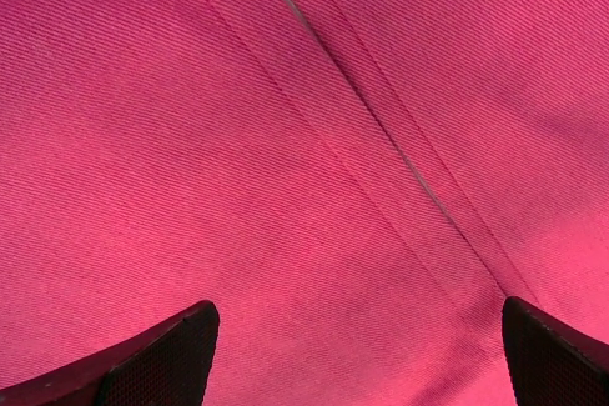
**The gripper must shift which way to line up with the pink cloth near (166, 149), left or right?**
Left

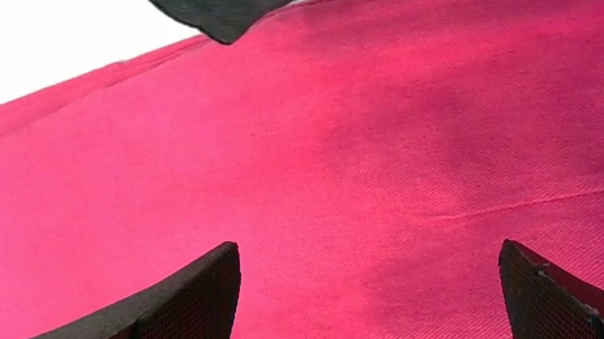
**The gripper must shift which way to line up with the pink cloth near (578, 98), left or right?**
Right

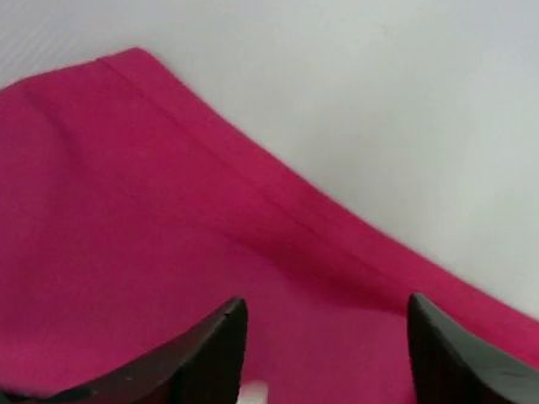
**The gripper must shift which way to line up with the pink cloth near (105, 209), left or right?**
Left

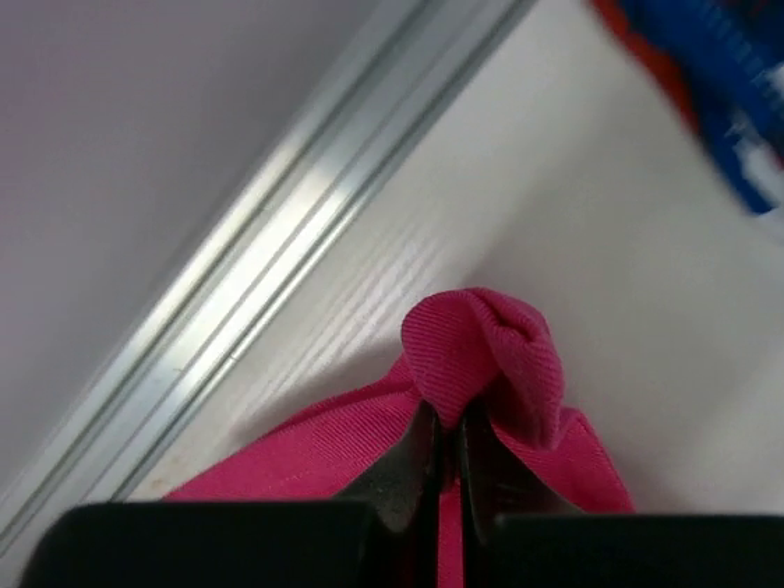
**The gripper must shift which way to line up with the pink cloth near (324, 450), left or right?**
Left

